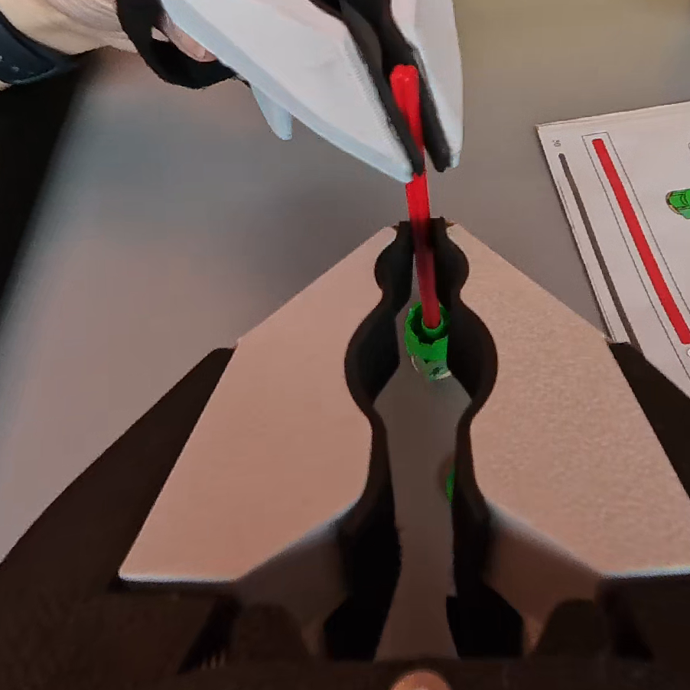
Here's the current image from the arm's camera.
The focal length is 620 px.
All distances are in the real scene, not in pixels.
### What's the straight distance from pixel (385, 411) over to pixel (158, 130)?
My estimate is 6.8 in.

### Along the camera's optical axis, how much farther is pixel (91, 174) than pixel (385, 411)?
Roughly 3.1 in.

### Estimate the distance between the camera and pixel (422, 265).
Roughly 5.5 in.

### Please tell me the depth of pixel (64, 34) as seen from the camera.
Roughly 9.3 in from the viewpoint.

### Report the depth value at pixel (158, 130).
Looks like 10.9 in.

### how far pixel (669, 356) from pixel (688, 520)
Around 4.9 in.

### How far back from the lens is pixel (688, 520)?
Approximately 2.6 in.

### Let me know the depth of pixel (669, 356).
6.9 in, roughly.

